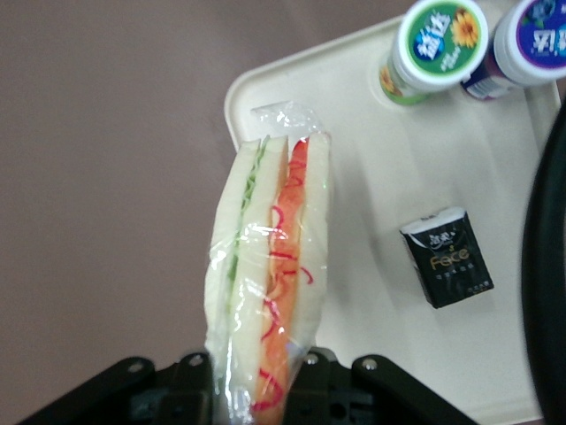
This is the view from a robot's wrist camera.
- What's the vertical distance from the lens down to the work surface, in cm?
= 31.4
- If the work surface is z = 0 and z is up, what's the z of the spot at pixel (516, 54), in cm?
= 8.6
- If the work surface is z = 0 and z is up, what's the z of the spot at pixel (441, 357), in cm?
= 0.0
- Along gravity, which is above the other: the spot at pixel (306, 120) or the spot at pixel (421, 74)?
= spot at pixel (306, 120)
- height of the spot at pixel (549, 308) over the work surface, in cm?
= 10.0
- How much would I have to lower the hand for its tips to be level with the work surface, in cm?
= 16.9
